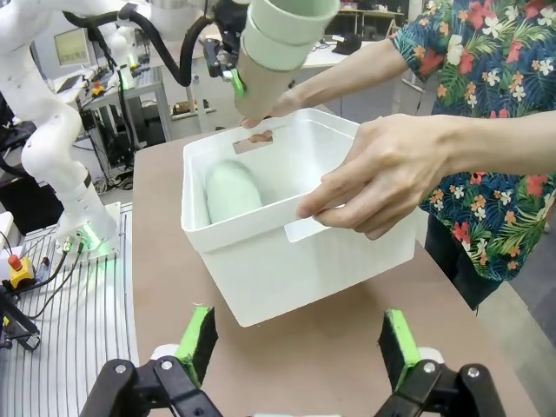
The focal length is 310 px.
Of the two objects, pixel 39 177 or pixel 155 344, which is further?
pixel 39 177

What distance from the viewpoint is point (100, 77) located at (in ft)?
7.46

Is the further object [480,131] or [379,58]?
[379,58]

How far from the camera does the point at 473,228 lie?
0.59 metres

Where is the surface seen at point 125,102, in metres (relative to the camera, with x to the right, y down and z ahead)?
(-1.140, -0.885, 2.027)

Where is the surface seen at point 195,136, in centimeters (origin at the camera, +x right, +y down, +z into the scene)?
(-28.0, -28.5, 101.5)

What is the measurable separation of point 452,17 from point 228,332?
0.73 meters

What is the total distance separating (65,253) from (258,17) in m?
0.82

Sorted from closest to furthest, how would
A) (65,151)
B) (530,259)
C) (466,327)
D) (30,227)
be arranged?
(466,327), (65,151), (530,259), (30,227)

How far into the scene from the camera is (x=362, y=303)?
0.54m

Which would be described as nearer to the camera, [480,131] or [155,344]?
[480,131]

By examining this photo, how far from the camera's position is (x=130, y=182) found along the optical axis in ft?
7.91

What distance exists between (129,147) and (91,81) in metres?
0.73

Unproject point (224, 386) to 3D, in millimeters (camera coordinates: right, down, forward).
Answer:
(-84, 262, 438)

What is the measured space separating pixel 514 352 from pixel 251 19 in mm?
1823

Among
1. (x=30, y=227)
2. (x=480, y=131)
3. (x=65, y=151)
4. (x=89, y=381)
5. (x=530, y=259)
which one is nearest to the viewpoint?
(x=480, y=131)

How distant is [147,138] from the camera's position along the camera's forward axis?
2.62 m

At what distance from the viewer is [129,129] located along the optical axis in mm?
2314

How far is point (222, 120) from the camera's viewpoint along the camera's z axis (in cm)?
313.7

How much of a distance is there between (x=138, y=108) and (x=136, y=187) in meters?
2.01

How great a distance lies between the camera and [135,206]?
2.525 feet

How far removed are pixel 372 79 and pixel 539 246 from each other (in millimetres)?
2091

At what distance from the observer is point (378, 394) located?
1.353 feet
